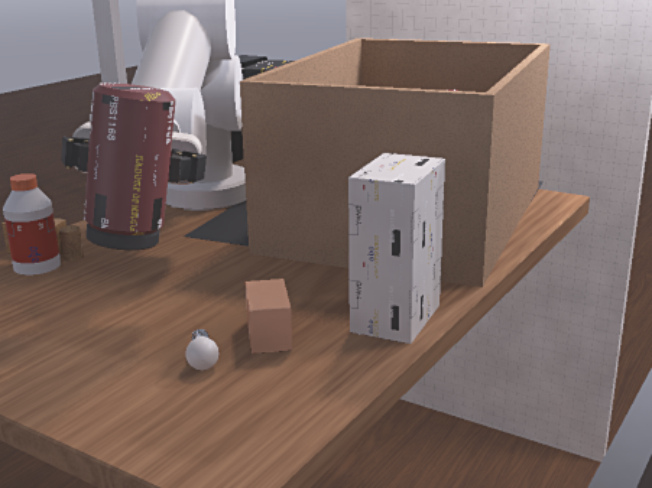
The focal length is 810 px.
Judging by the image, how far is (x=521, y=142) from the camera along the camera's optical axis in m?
1.061

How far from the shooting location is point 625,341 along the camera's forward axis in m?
2.198

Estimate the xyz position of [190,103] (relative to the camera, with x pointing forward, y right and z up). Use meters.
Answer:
(0.939, -0.157, 0.163)

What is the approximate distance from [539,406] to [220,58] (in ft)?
3.468

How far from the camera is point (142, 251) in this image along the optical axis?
3.464 feet

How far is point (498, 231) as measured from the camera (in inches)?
38.71

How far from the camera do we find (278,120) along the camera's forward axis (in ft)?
3.150

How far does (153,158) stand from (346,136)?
0.858ft

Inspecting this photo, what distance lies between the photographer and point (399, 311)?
31.58 inches

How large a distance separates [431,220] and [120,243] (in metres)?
0.304

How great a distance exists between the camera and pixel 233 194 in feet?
3.972

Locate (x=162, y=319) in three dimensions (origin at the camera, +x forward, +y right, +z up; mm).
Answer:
(870, -176, -82)

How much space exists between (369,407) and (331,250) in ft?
1.025

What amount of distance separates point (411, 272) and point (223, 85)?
0.504 metres

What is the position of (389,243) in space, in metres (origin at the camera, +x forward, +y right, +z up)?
(0.781, 0.061, 0.001)

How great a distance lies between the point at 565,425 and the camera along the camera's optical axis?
1.726 m

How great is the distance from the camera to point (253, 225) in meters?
1.024

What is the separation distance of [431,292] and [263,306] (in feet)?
0.603
